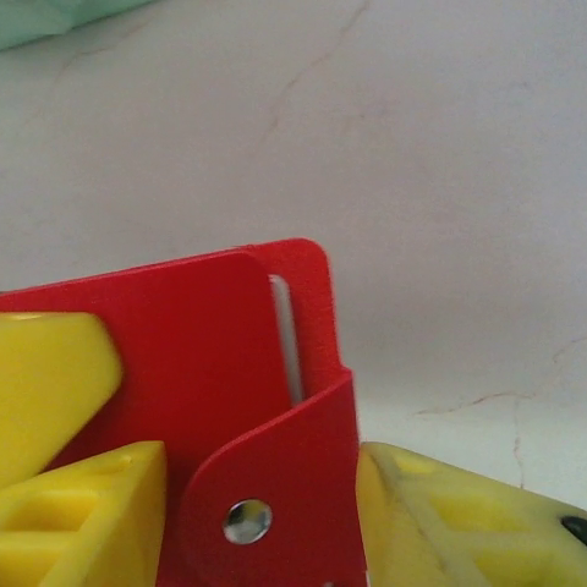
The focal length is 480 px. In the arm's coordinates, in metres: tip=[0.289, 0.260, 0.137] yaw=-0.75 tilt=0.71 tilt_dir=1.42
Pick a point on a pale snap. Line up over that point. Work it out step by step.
Pale snap: at (248, 521)
Going straight down, the gripper lands at: (262, 465)
Offset right in the picture: about -0.002 m
Offset up in the picture: about -0.011 m
Picture right, in the arm's axes = (cos(yaw), sin(yaw)) = (cos(-0.75), sin(-0.75)) = (0.732, -0.682)
Picture up, in the arm's axes = (-sin(yaw), cos(yaw)) = (0.682, 0.732)
Move = offset right * picture right + offset up * picture up = -0.002 * (0.732, -0.682) + (-0.011) * (0.682, 0.732) = (-0.009, -0.007) m
Goal = tip + move = (0.289, 0.260) + (-0.009, -0.007) = (0.280, 0.253) m
Length of the move = sqrt((-0.009)^2 + (-0.007)^2) = 0.011 m
Lined up before moving (within 0.02 m)? 0.011 < 0.02, so yes
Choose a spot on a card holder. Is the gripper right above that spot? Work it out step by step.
Card holder: at (209, 355)
Going straight down, the gripper lands at: (262, 465)
Offset right in the picture: about -0.007 m
Offset up in the picture: about 0.021 m
Picture right, in the arm's axes = (cos(yaw), sin(yaw)) = (cos(-0.75), sin(-0.75)) = (0.732, -0.682)
Picture up, in the arm's axes = (-sin(yaw), cos(yaw)) = (0.682, 0.732)
Move = offset right * picture right + offset up * picture up = -0.007 * (0.732, -0.682) + 0.021 * (0.682, 0.732) = (0.009, 0.020) m
Goal = tip + move = (0.289, 0.260) + (0.009, 0.020) = (0.298, 0.280) m
Length of the move = sqrt(0.009^2 + 0.020^2) = 0.022 m
Lined up (within 0.02 m)? 0.022 >= 0.02, so no
